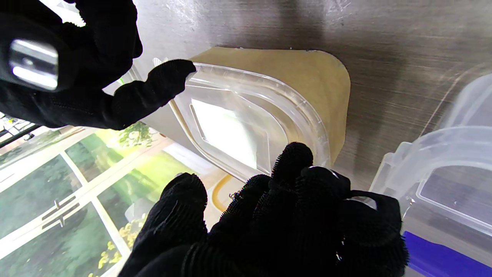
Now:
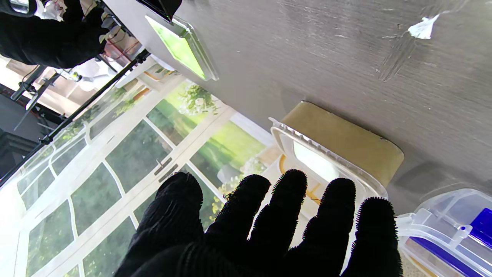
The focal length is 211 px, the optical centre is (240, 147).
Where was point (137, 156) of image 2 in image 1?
[33, 197]
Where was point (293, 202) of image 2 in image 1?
on the gripper
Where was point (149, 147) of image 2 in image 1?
[53, 186]
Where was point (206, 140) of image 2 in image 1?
[127, 172]
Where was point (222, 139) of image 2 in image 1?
[147, 170]
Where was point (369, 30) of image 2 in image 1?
out of view
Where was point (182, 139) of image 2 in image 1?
[98, 174]
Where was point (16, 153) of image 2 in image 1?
out of view
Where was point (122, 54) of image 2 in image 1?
hidden
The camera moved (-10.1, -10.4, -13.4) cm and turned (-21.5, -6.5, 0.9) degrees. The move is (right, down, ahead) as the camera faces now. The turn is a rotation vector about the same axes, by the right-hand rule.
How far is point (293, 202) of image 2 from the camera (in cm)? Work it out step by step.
Match in image 1: it moves with the camera, so can't triangulate
Depth by eye ≈ 11.7 cm
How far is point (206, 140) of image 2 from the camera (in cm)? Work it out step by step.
Match in image 1: (127, 172)
Lens distortion: small
Without the rotation = (127, 172) rotated by (21.5, 6.5, -0.9) degrees = (154, 94)
Shift in x = 154 - 206 = -52 px
Pixels from centre = 154 - 240 = -86 px
Depth = (focal length * move right - pixels from centre * move ahead) / shift = (211 * (-10.1) - (-86) * (-13.4)) / (-52) = (-2131.1 - 1152.4) / (-52) = -3283.5 / (-52) = 63.1 cm
